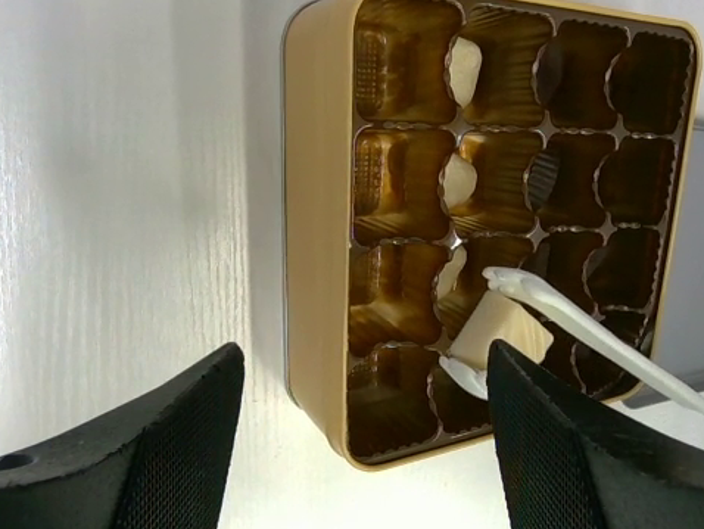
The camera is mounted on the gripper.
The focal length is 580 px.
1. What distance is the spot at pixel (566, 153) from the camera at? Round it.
Maybe 26 centimeters.
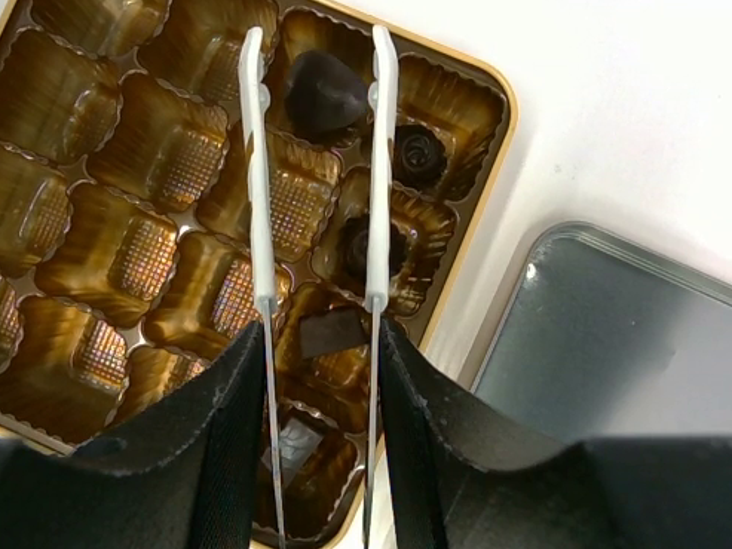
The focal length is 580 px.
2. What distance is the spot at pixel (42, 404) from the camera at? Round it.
Maybe 20 centimeters.
